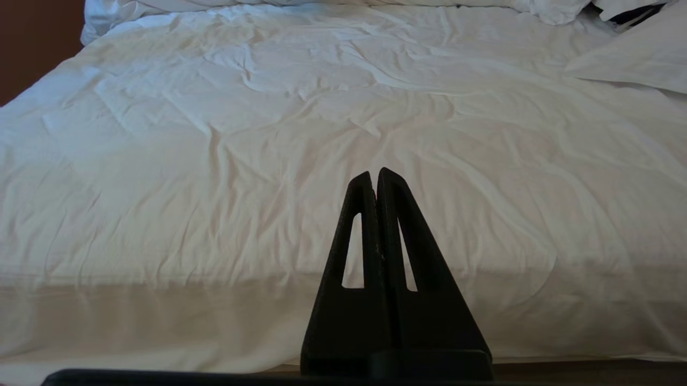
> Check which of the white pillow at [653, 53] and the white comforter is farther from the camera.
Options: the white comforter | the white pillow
the white pillow
